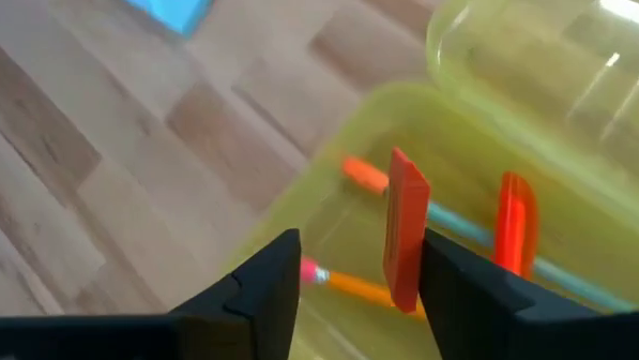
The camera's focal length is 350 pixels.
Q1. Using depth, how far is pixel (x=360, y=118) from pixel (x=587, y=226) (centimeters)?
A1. approximately 12.3 centimetres

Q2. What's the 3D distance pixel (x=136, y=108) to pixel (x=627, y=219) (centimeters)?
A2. approximately 28.1 centimetres

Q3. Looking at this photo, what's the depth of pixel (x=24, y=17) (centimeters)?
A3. approximately 26.1 centimetres

